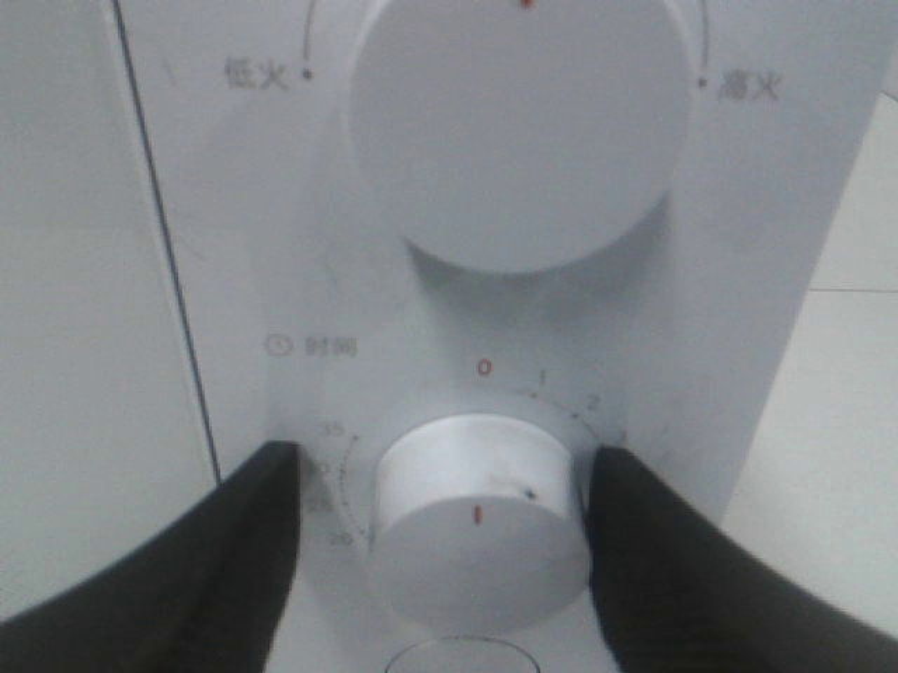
Seen from the gripper's frame, the fingertips reach the larger round white knob seen at (519, 126) by moving 0.7 cm right, 6.4 cm up and 2.6 cm back.
